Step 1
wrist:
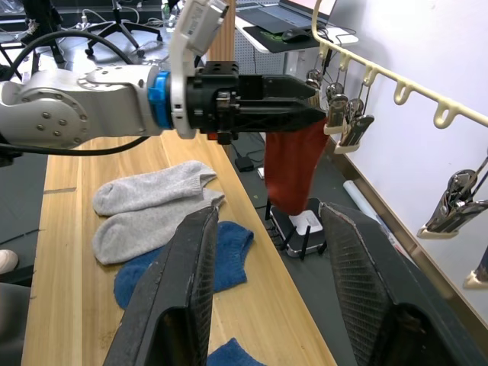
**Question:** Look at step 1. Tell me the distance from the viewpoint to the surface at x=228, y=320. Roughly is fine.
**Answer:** 342 mm.

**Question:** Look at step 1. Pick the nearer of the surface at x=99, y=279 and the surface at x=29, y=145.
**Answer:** The surface at x=29, y=145.

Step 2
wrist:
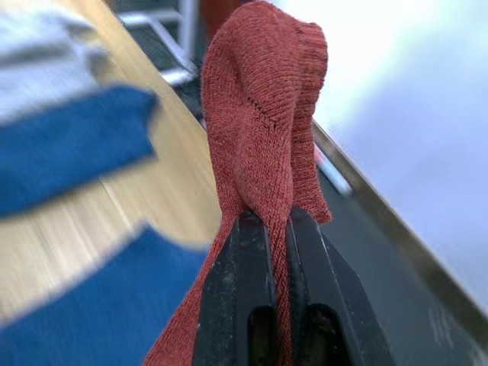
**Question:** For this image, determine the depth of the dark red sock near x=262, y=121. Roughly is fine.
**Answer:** 90 mm.

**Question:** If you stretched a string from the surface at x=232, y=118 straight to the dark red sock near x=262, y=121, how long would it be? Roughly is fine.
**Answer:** 21 mm.

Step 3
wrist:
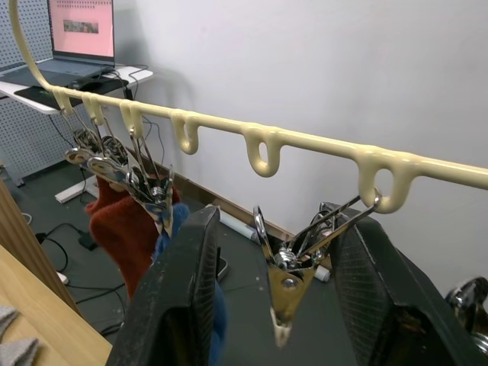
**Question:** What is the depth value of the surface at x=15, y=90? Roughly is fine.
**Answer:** 1044 mm.

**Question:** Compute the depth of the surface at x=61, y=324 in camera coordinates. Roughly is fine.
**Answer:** 317 mm.

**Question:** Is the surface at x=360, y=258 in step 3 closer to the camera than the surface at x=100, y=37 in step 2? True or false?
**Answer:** True.

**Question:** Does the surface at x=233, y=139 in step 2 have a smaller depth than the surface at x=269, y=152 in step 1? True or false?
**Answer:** True.

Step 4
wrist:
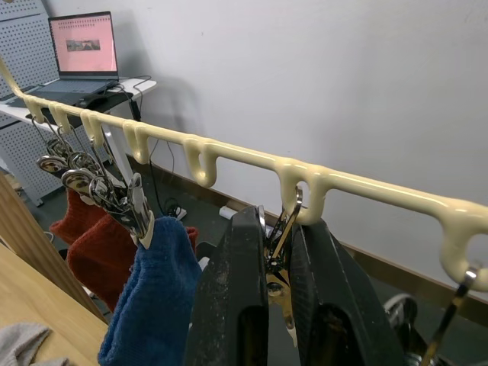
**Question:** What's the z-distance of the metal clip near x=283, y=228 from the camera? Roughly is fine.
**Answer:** 86 mm.

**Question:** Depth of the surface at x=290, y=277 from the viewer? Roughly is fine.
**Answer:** 84 mm.

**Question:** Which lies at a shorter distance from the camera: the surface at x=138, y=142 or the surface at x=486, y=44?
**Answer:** The surface at x=138, y=142.

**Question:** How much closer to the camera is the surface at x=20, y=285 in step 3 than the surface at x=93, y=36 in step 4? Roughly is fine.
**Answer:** 786 mm.

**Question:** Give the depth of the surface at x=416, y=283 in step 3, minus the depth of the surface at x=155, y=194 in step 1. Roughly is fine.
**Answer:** -396 mm.

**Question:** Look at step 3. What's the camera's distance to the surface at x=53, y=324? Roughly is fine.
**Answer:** 317 mm.

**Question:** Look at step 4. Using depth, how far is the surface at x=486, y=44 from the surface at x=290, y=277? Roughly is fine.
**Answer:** 791 mm.

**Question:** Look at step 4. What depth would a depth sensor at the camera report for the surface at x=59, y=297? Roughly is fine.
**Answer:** 385 mm.

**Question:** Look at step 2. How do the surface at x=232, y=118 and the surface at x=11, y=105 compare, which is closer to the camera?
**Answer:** The surface at x=232, y=118.

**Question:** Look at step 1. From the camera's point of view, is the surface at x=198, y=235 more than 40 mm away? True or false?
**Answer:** True.

